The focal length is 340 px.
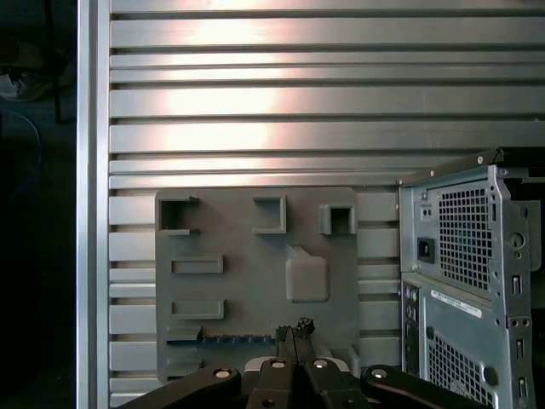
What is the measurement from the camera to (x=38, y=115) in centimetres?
119.1

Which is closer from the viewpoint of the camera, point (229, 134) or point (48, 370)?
point (229, 134)

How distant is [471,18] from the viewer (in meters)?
0.377

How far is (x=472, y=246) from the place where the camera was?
25.5 cm

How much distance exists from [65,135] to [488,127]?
1.272 meters

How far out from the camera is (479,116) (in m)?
0.377

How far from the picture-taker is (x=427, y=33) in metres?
0.376

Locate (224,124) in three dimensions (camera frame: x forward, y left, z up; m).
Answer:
(0.374, 0.052, 0.093)

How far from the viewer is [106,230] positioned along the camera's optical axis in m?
0.371

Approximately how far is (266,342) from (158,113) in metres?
0.274

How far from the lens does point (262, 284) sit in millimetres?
362

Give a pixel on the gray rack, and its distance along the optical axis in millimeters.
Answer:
(256, 256), 363 millimeters

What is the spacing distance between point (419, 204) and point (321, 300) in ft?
0.599

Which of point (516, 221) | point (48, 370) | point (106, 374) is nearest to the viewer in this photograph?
point (516, 221)

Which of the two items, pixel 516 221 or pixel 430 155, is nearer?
pixel 516 221

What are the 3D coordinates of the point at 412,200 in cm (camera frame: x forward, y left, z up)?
(35.9, -15.1, 0.9)

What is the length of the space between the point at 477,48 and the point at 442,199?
205mm

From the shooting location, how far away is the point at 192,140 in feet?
1.225
